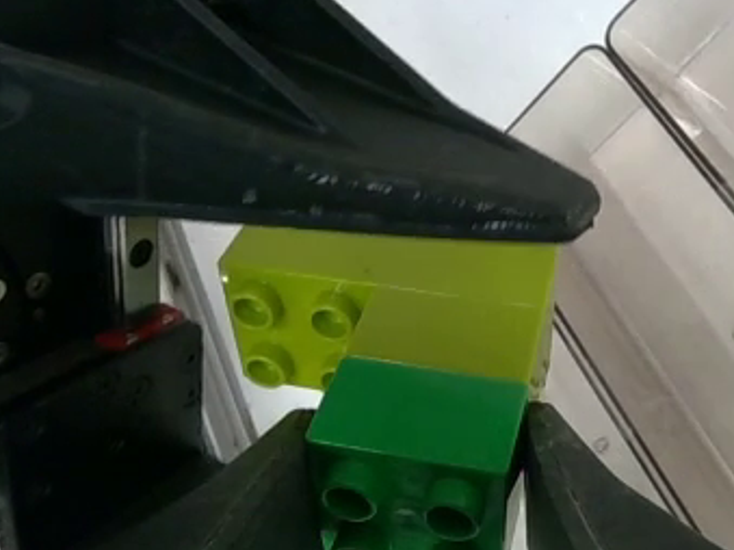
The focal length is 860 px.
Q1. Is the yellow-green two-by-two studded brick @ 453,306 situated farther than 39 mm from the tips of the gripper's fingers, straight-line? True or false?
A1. false

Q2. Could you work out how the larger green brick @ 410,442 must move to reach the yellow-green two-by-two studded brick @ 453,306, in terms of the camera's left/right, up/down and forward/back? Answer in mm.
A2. right 6, then up 20, then forward 26

